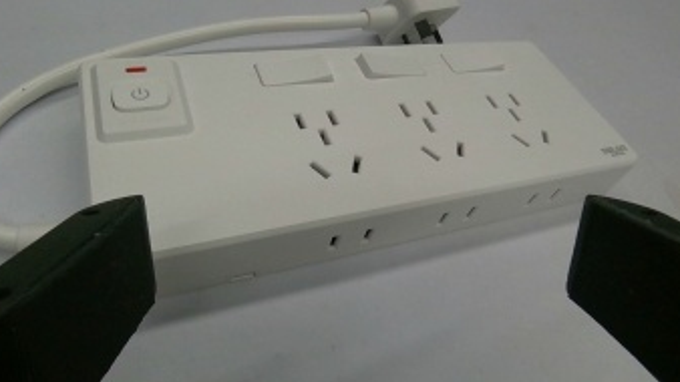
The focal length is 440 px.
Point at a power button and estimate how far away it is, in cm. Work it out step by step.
Location: (141, 95)
Edge pixels: (111, 98), (167, 93)
Apparent size = sqrt((167 - 111)**2 + (98 - 93)**2) = 56 px
Physical size ~ 1.8 cm
Depth = focal length * physical size / apparent size = 440 * 1.8 / 56 = 14.1 cm
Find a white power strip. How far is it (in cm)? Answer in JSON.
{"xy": [308, 155], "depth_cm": 15.0}
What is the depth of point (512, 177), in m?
0.161
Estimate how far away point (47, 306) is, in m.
0.062
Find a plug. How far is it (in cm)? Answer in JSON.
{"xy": [407, 21], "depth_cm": 21.6}
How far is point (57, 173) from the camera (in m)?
0.156
